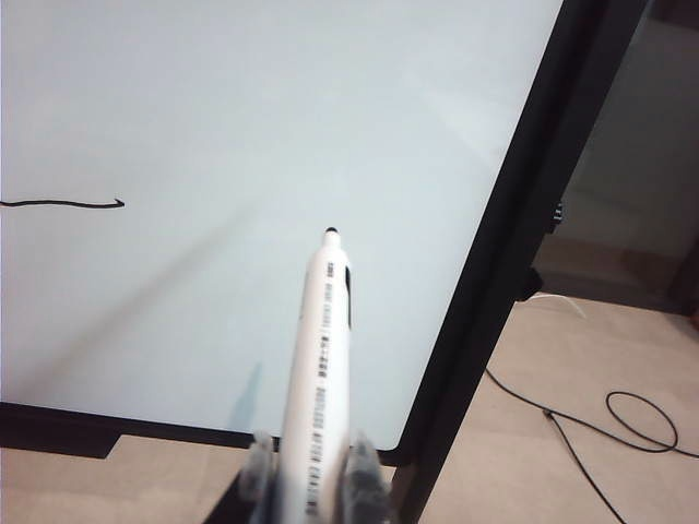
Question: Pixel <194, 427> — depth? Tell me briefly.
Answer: Pixel <194, 427> sits 0.397 m from the camera.

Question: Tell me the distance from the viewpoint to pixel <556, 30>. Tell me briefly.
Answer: The camera is separated from pixel <556, 30> by 0.266 m.

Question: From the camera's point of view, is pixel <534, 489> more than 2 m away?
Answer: No.

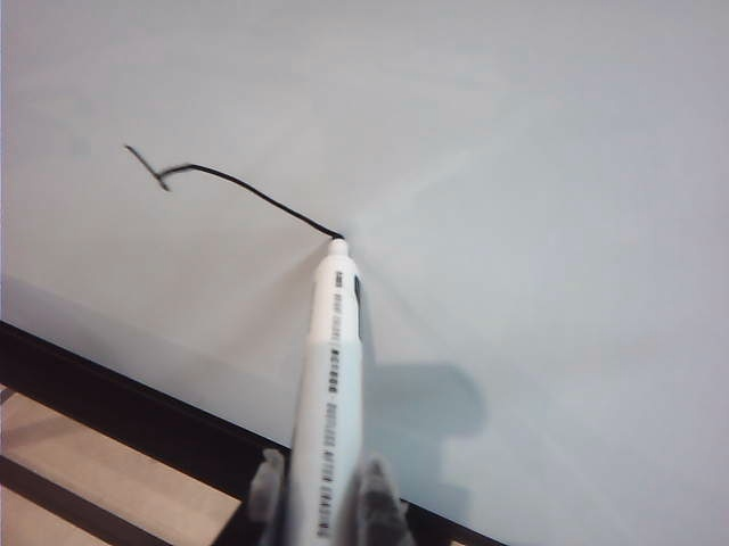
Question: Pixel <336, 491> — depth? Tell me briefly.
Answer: Pixel <336, 491> sits 0.089 m from the camera.

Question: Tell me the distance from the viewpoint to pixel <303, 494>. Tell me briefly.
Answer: The camera is separated from pixel <303, 494> by 0.088 m.

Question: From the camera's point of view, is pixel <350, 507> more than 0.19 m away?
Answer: No.

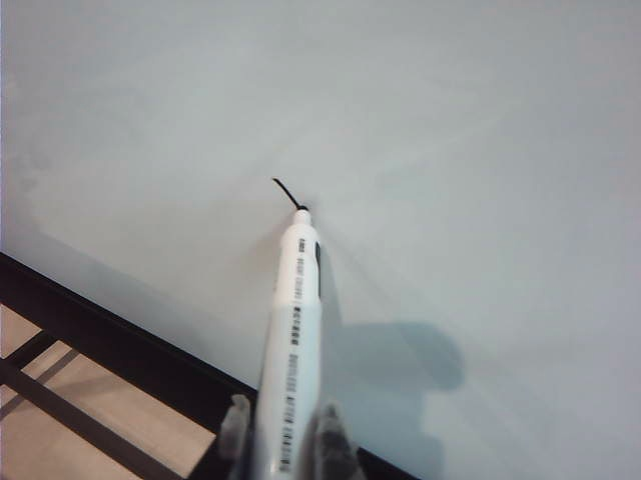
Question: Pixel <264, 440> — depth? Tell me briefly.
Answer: Pixel <264, 440> sits 0.088 m from the camera.

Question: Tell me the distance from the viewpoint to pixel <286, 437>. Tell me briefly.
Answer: The camera is separated from pixel <286, 437> by 0.088 m.

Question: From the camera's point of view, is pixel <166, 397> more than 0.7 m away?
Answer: No.

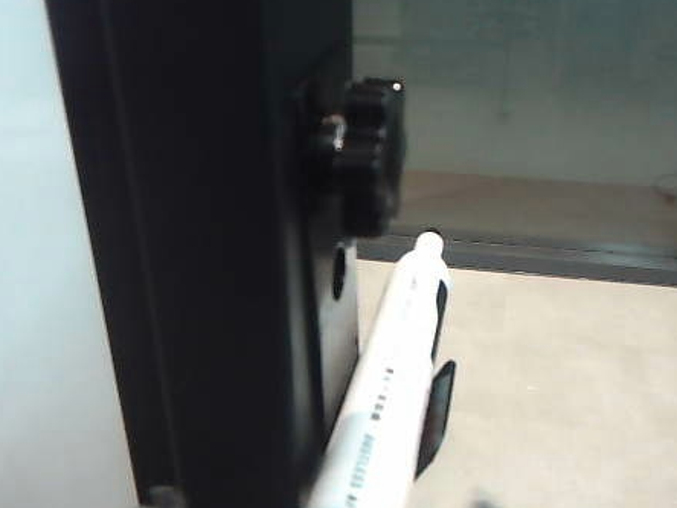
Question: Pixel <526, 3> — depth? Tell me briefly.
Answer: Pixel <526, 3> sits 1.519 m from the camera.

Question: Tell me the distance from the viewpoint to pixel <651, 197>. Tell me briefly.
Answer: The camera is separated from pixel <651, 197> by 1.672 m.

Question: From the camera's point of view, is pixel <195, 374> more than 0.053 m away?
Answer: Yes.

